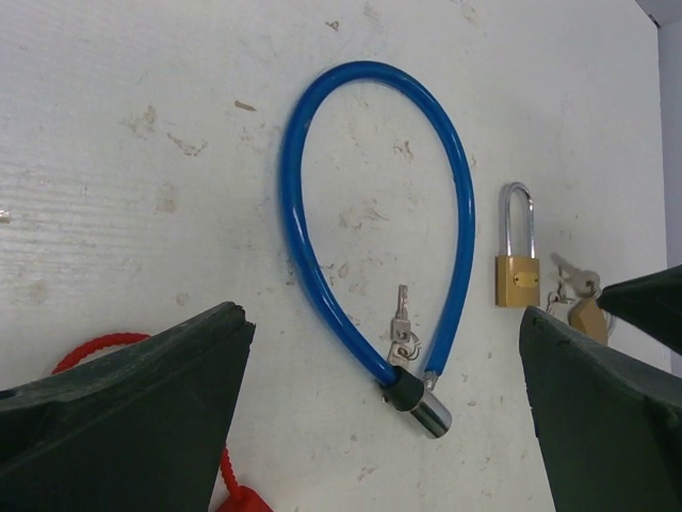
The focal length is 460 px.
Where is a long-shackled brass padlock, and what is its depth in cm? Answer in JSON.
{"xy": [516, 267], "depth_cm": 40.8}
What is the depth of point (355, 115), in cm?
30.9
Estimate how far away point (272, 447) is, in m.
0.256
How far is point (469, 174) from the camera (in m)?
0.374
